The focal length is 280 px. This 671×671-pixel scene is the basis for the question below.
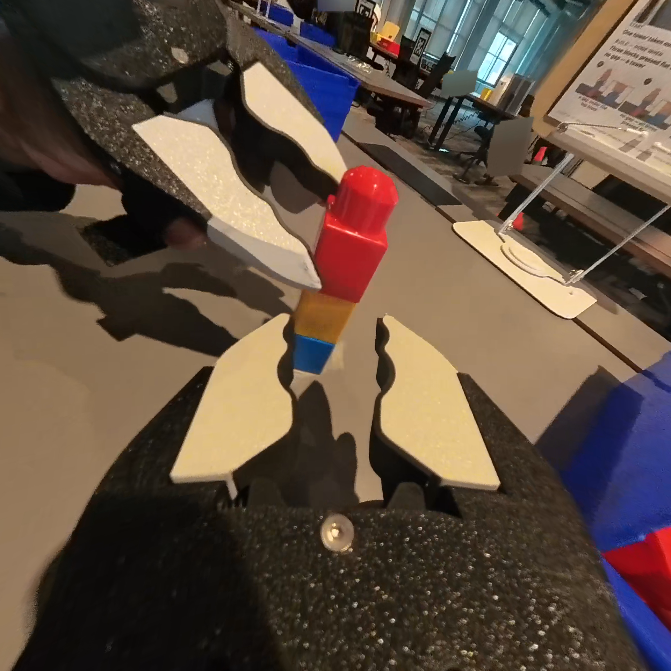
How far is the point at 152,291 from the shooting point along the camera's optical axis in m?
0.21

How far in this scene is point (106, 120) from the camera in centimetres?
10.2

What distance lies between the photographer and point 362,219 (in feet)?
0.41

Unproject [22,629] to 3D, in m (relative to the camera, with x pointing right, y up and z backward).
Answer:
(-0.114, -0.107, -0.102)

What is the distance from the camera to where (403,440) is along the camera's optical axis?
68mm

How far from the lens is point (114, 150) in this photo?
0.10 metres

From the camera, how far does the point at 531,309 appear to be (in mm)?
374

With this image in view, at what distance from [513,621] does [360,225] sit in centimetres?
12.5

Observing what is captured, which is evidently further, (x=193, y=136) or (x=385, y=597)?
(x=193, y=136)

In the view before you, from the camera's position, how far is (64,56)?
9.8cm

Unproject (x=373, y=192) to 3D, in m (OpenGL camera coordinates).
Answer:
(0.016, 0.060, -0.118)

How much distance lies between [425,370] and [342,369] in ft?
0.44

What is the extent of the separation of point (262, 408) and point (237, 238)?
78 millimetres

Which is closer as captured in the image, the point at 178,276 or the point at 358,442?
the point at 358,442

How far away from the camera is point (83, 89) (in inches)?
3.95

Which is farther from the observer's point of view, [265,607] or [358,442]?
[358,442]

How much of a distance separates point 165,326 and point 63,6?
14.9 cm

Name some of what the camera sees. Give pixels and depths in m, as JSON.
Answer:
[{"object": "yellow block", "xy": [323, 316], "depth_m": 0.163}, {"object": "blue block", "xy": [312, 354], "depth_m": 0.190}, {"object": "red block", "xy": [352, 247], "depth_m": 0.131}]
